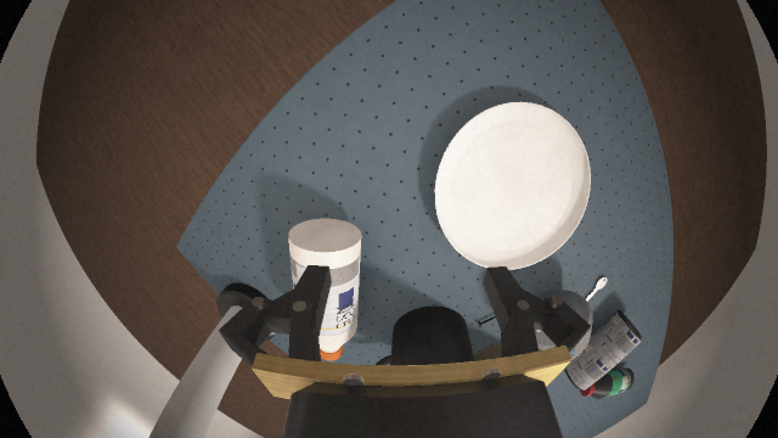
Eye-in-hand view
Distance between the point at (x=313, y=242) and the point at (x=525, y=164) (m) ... 0.192 m
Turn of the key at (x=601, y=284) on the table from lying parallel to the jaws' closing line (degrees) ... 53 deg
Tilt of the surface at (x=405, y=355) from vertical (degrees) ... 0 deg
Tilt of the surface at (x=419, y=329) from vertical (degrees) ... 0 deg
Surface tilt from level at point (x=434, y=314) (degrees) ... 90 deg
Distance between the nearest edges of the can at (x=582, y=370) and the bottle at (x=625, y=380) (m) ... 0.072 m
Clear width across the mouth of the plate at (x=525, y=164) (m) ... 0.152 m
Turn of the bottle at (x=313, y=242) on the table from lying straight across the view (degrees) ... 84 deg
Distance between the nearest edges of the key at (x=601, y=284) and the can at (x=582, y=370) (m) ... 0.067 m
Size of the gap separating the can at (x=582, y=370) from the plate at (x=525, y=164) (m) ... 0.190 m
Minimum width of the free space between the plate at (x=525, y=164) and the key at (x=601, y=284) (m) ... 0.109 m
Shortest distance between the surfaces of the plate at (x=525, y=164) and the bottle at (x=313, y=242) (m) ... 0.066 m
